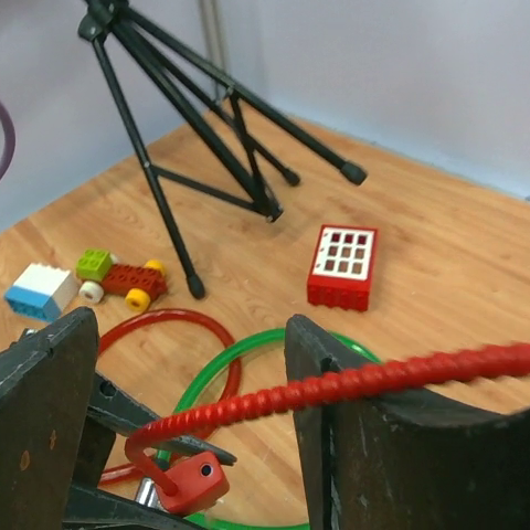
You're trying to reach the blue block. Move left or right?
left
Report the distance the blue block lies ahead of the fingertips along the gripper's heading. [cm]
23.1
